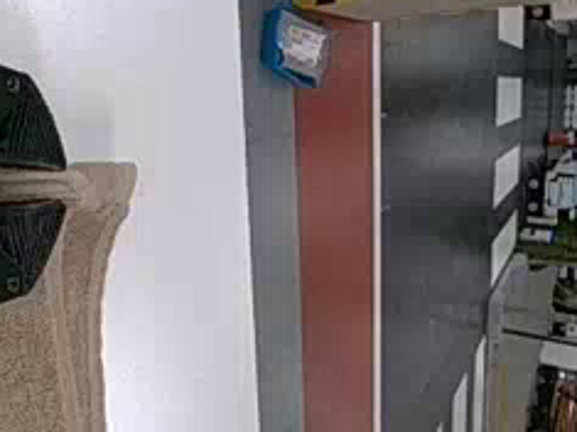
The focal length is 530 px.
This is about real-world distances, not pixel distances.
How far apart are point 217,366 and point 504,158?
6948 millimetres

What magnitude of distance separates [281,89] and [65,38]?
1798 mm

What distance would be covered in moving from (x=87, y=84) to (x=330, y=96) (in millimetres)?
2191

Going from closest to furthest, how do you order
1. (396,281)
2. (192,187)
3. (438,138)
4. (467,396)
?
1. (192,187)
2. (396,281)
3. (438,138)
4. (467,396)

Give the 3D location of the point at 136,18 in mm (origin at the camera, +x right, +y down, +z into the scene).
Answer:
(-82, -106, 274)

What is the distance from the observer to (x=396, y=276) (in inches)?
134.33

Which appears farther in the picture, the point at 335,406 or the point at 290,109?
the point at 335,406

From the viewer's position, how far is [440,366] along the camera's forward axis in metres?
4.563

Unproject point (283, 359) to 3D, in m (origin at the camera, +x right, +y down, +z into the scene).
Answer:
(-0.025, 0.575, 2.178)

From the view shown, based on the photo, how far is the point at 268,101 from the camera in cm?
191.4

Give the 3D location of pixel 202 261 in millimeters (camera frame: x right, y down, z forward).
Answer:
(-56, 29, 345)

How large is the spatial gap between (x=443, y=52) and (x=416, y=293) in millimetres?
1774

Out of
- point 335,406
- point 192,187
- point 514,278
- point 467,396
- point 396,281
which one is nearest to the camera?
point 192,187

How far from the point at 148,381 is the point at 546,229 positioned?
9.345 m

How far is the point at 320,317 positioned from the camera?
247.8cm

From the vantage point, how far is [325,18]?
229.3 cm

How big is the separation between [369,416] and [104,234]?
10.390 feet

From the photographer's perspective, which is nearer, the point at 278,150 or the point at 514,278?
the point at 278,150

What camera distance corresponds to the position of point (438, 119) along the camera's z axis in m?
3.991

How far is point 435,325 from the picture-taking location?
4.376 meters

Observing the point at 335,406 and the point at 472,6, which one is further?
the point at 335,406

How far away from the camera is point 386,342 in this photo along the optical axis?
3.352 metres

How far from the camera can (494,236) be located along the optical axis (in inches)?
252.20
